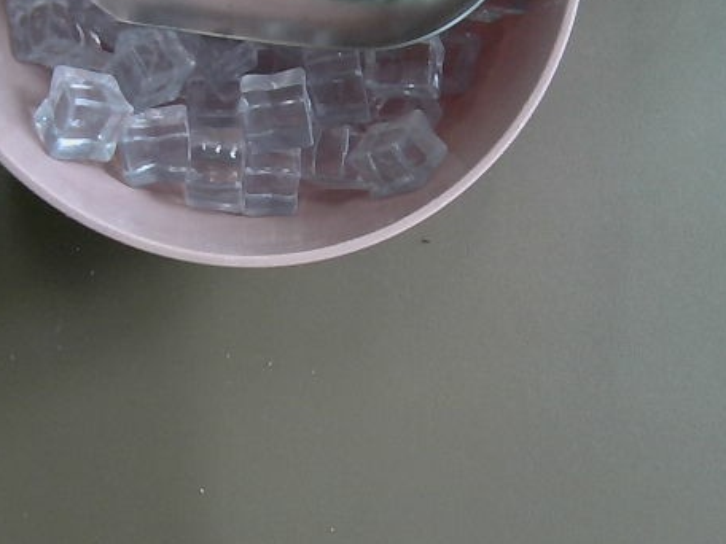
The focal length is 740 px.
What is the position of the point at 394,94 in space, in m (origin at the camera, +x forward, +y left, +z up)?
(0.253, -0.011, 0.061)

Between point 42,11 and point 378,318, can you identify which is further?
point 378,318

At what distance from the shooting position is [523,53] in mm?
242

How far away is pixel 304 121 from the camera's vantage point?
0.255 meters

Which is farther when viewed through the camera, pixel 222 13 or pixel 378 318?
pixel 378 318

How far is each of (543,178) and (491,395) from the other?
0.099 m

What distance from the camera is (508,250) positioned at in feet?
1.072

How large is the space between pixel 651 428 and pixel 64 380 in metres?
0.261

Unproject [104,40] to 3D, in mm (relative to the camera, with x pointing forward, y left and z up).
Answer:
(250, 89, 80)

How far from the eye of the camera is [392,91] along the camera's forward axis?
252mm

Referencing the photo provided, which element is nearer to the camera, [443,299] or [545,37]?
[545,37]

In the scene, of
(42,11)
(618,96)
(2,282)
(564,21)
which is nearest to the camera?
(564,21)

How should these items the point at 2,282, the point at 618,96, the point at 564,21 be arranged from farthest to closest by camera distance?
the point at 618,96, the point at 2,282, the point at 564,21

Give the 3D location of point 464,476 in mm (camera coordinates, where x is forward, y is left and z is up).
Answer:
(331, -45, -91)

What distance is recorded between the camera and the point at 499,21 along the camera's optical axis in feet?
0.856

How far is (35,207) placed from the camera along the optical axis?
306mm

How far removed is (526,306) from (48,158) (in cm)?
20.5

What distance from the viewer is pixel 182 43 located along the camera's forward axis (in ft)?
0.807

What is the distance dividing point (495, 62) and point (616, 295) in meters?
0.129

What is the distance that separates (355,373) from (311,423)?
0.098ft

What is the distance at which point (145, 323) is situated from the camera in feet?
1.029

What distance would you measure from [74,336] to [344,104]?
15.6 centimetres

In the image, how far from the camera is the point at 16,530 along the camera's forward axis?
314 mm
